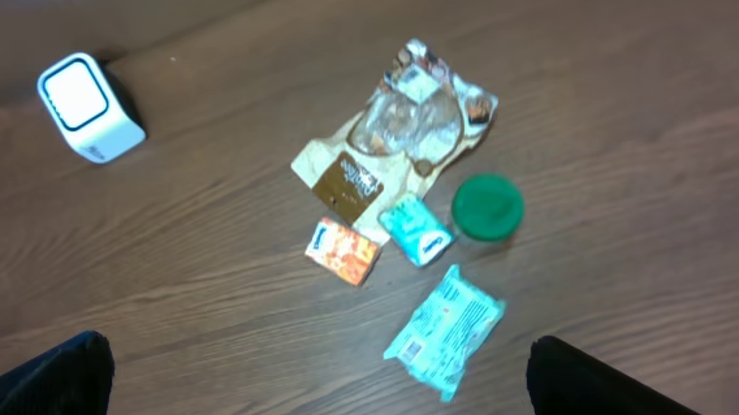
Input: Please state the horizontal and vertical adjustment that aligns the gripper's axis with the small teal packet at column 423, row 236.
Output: right 4.0 in, down 5.9 in
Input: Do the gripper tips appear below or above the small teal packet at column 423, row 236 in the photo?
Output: below
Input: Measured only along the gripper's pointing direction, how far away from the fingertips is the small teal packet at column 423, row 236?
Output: approx. 13.3 in
